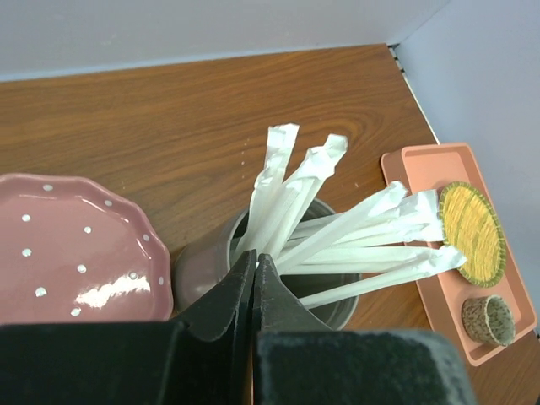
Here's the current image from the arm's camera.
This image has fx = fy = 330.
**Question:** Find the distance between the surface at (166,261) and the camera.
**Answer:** 30.6 centimeters.

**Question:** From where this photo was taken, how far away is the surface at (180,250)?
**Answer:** 33.7 centimeters.

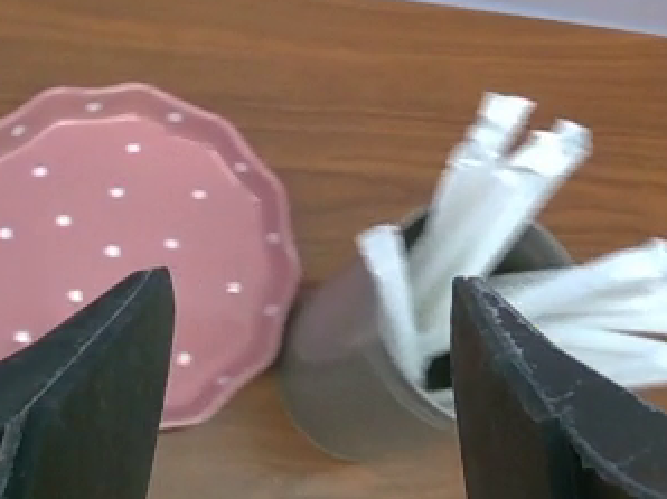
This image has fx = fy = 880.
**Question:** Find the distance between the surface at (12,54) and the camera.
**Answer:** 50.4 centimeters.

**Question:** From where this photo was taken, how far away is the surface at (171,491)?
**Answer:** 46.9 centimeters.

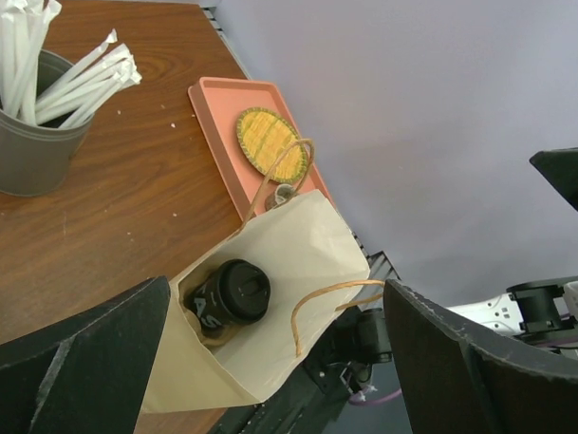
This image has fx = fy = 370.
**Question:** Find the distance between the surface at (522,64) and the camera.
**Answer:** 62.4 centimeters.

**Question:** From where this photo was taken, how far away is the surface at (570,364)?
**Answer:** 6.7 centimeters.

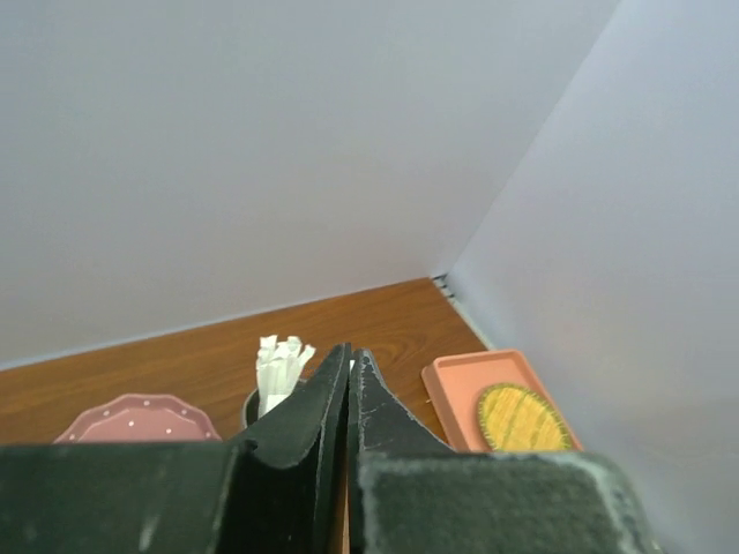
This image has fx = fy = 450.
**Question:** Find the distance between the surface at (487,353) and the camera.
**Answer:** 86.7 centimeters.

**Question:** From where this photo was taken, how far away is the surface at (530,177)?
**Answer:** 87.6 centimeters.

